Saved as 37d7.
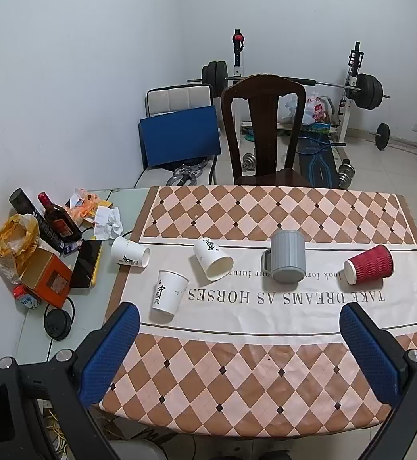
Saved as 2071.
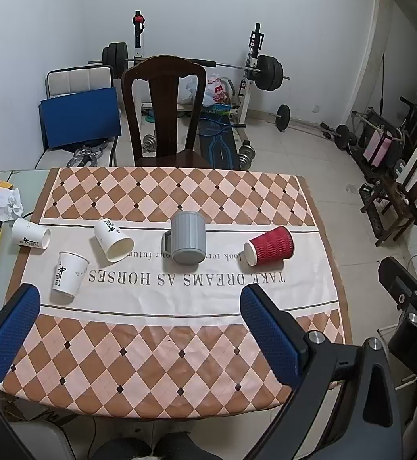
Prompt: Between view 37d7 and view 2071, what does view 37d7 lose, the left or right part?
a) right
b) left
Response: a) right

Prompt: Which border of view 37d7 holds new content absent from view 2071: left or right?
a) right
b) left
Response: b) left

